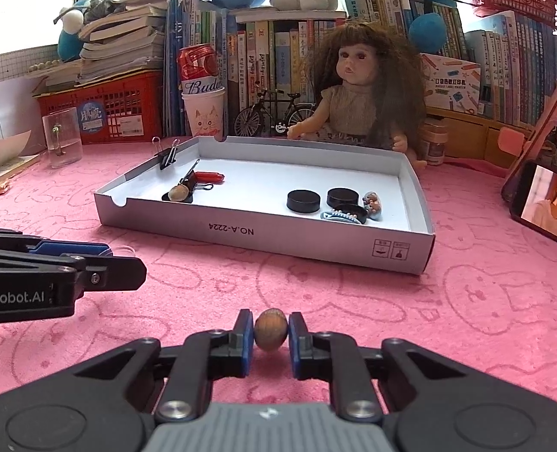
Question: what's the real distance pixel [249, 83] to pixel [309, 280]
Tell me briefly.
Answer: I get 480 mm.

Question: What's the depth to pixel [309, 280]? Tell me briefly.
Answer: It's 224 mm away.

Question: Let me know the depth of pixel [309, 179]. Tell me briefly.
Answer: 391 mm, roughly.

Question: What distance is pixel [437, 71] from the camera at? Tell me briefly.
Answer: 461 mm or so.

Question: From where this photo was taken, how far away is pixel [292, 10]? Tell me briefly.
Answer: 487 mm or so.

